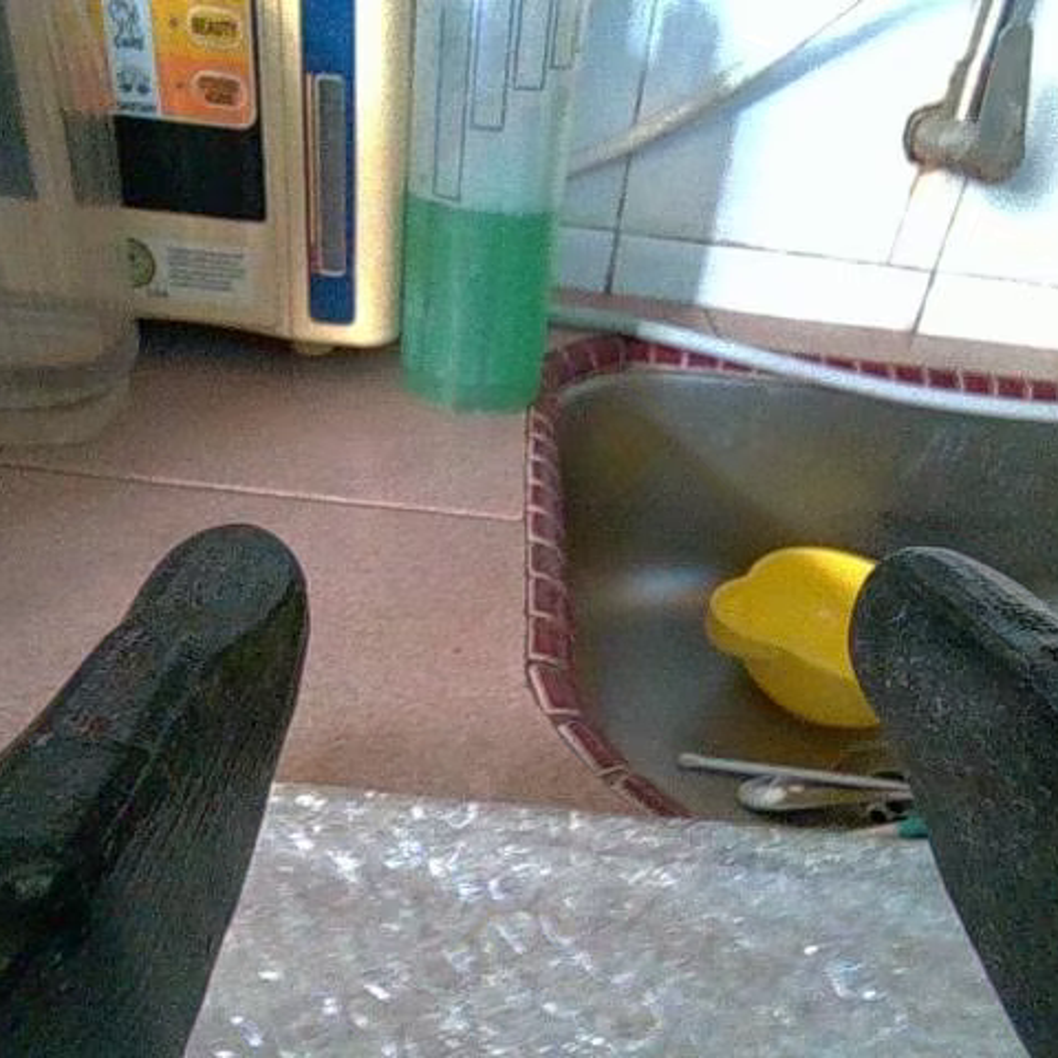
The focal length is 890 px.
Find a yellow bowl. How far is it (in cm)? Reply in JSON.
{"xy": [779, 618], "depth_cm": 43.3}
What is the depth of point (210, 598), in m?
0.084
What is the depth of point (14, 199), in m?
0.281
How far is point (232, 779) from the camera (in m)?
0.078
